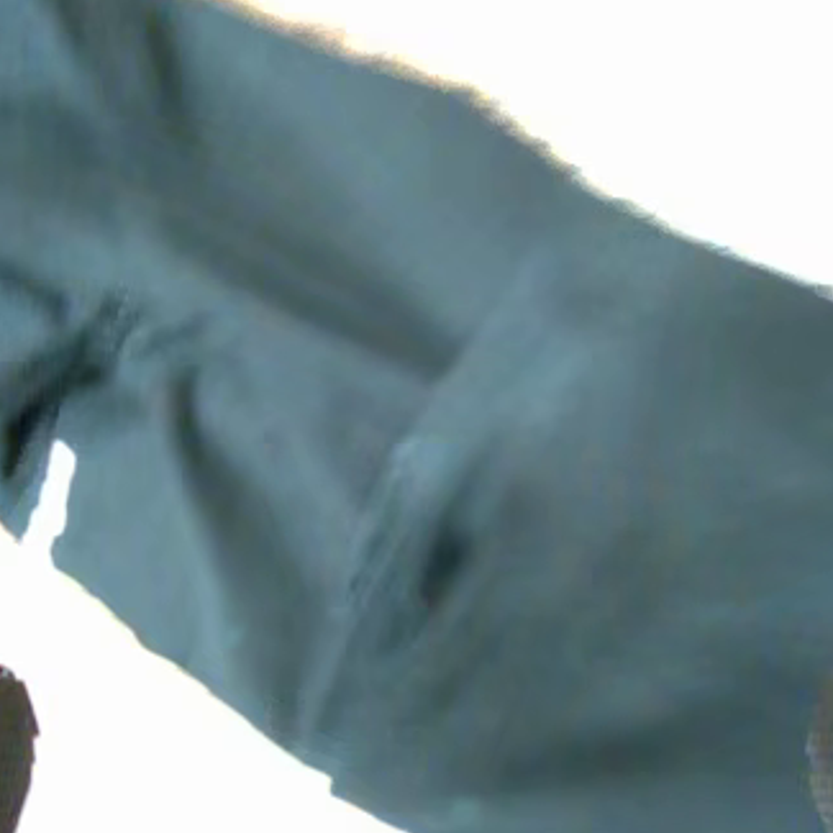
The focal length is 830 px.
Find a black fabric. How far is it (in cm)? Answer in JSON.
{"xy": [526, 488], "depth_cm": 19.6}
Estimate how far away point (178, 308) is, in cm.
20.4
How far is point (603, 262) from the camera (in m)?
0.198
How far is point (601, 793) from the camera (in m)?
0.193
